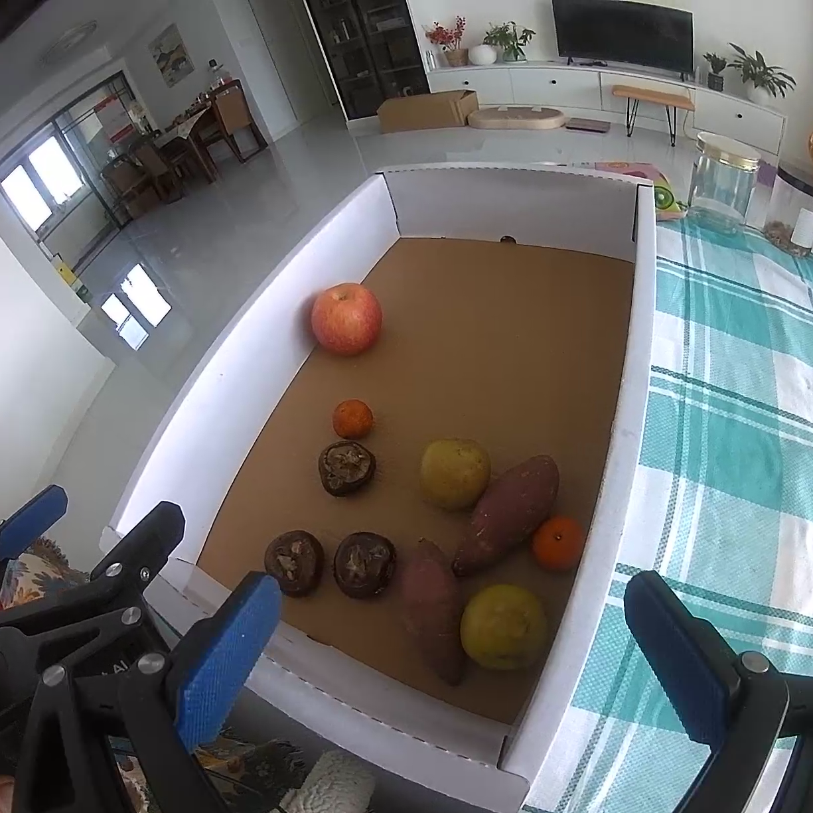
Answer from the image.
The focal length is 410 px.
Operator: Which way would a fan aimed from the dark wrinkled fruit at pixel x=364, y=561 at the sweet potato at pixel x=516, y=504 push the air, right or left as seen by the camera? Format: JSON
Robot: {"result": "right"}
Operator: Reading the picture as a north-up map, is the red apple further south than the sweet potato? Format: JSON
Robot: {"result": "no"}
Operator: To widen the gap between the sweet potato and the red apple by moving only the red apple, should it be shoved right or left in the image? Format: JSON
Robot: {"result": "left"}
